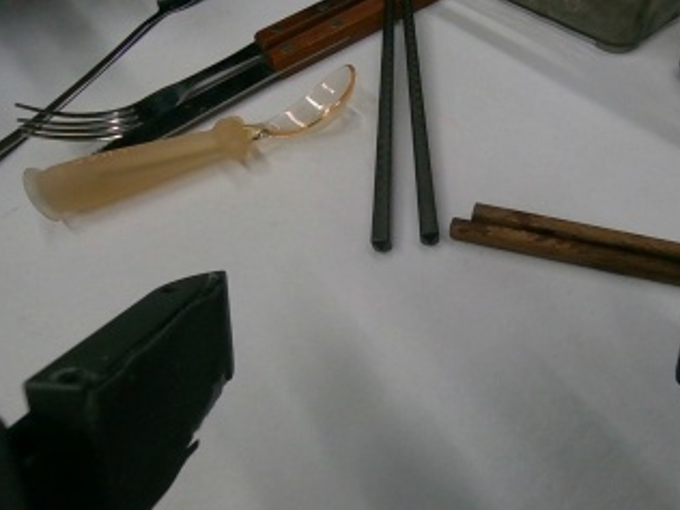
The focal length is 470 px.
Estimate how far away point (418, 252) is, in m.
0.151
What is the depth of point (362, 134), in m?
0.187
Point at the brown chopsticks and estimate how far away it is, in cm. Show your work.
Location: (648, 252)
Edge pixels: (654, 280), (662, 240)
Size in pixels = sqrt((662 - 654)**2 + (280 - 240)**2) = 41 px
True size ~ 1.2 cm
Distance = focal length * true size / size in pixels = 470 * 1.2 / 41 = 13.8 cm
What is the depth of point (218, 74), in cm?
21.5
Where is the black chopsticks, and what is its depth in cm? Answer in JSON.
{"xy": [418, 123], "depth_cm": 18.0}
